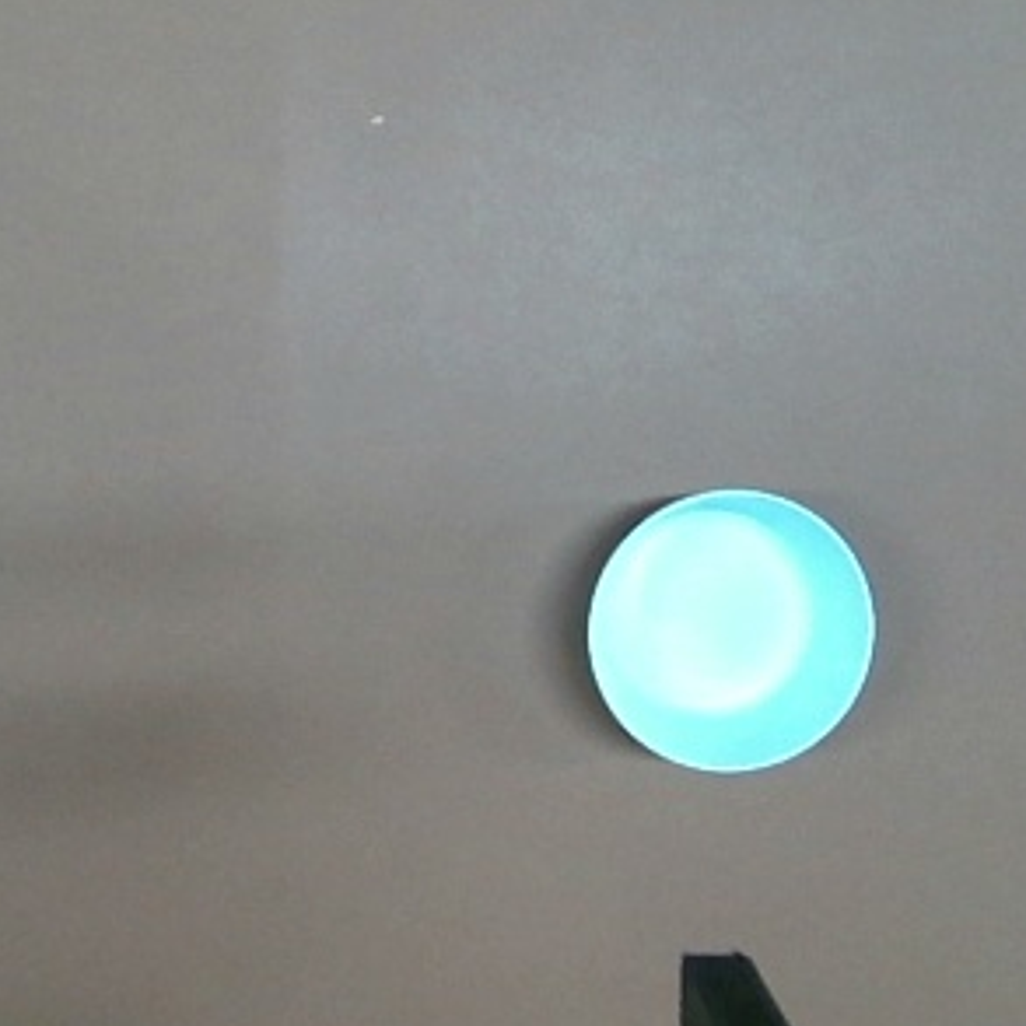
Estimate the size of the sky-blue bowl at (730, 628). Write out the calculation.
True size ~ 12.2 cm
Edges: (586, 632), (877, 632)
Size in pixels = 877 - 586 = 291 px
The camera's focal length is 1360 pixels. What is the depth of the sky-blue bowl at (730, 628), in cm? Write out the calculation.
Distance = focal length * true size / size in pixels = 1360 * 12.2 / 291 = 57.0 cm
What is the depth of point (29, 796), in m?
0.615
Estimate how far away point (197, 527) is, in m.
0.604
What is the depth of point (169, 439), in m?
0.601
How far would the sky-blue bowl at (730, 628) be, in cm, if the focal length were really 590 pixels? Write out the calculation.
Distance = focal length * true size / size in pixels = 590 * 12.2 / 291 = 24.7 cm
